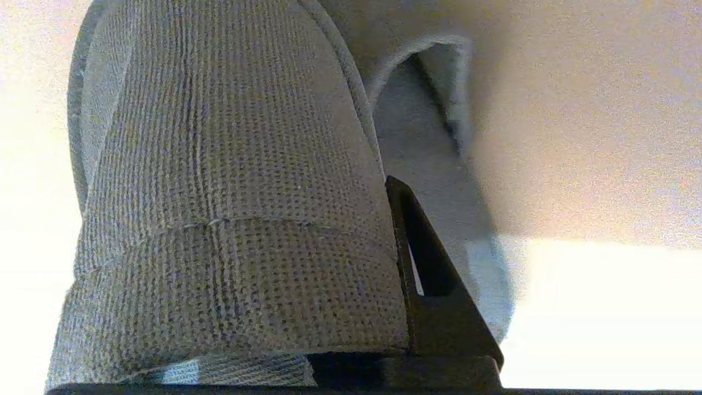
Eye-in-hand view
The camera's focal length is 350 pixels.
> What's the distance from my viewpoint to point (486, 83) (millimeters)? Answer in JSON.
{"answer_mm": 181}
